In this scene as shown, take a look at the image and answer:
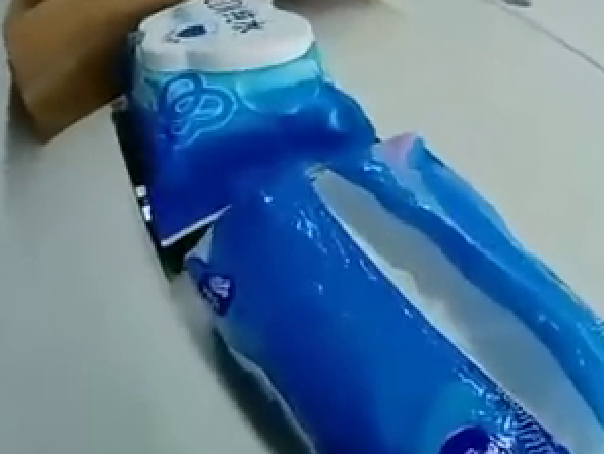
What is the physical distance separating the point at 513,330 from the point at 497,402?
0.018 meters

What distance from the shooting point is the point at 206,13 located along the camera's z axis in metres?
0.192

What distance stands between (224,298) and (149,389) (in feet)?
0.208

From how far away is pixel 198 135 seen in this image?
15.0 centimetres

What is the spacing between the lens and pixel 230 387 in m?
0.149

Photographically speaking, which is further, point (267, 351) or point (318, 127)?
point (318, 127)

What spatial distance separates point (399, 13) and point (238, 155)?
255 mm

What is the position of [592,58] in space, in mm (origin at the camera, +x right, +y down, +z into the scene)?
(240, -165, 300)

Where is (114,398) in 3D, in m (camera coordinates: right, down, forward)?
(-0.079, 0.060, 0.150)

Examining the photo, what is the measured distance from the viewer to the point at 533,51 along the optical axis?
29.7 centimetres

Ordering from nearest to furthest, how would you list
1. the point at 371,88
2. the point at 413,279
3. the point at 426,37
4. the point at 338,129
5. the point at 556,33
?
the point at 413,279
the point at 338,129
the point at 371,88
the point at 426,37
the point at 556,33

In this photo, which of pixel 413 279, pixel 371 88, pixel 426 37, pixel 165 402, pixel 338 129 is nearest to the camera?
pixel 413 279

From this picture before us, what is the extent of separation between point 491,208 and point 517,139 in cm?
12.9

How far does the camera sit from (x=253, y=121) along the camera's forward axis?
15.5cm

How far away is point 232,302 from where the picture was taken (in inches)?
4.64

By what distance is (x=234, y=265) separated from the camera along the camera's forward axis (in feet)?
0.394

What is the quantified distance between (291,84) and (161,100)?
0.167 feet

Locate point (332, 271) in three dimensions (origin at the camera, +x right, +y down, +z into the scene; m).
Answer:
(0.007, 0.011, 0.105)

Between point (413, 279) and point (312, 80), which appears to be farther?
point (312, 80)

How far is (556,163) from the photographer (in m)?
0.210

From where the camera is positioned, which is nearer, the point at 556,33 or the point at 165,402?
the point at 165,402

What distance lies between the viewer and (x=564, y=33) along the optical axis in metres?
0.329

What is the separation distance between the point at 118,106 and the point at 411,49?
0.207 m
